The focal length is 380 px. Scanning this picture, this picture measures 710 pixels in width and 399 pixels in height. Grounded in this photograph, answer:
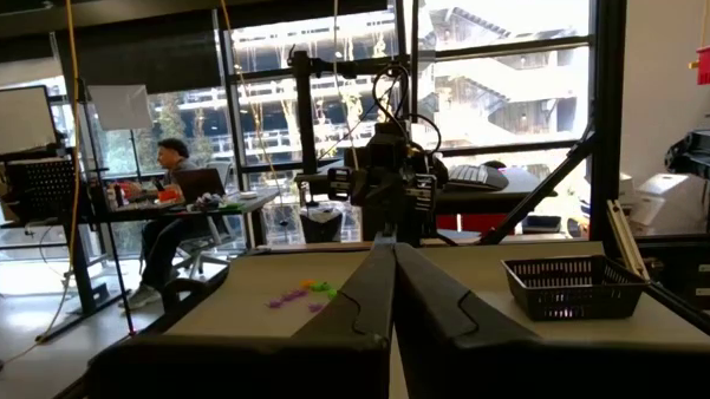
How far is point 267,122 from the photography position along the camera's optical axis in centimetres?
338.8

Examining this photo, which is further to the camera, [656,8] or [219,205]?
[656,8]

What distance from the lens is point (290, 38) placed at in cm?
321.1

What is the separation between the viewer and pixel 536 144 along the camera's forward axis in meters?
3.151

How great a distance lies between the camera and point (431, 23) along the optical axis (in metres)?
3.067

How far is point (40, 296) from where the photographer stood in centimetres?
303.3

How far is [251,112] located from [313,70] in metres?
2.311

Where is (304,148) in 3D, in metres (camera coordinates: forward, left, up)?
(1.275, 0.170, 0.171)

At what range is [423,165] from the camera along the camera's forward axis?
66.7 centimetres

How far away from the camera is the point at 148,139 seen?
3.421 m

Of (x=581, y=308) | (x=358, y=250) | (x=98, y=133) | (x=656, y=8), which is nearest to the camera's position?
(x=581, y=308)

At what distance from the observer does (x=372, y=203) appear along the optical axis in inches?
22.85

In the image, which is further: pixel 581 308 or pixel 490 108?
pixel 490 108

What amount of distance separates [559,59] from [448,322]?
3542mm

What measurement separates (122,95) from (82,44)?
2.642ft

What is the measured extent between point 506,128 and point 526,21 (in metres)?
0.819

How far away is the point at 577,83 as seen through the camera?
3.041m

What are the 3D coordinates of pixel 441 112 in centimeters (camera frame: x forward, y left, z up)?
(319.8, -71.6, 72.2)

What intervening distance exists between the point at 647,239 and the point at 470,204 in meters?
0.449

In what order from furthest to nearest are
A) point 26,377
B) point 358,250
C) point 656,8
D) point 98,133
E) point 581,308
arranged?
point 98,133 > point 656,8 > point 26,377 > point 358,250 > point 581,308

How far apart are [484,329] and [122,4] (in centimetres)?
399.8

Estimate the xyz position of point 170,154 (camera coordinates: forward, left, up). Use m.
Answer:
(2.829, 1.378, 0.339)

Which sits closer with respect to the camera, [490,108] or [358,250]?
[358,250]
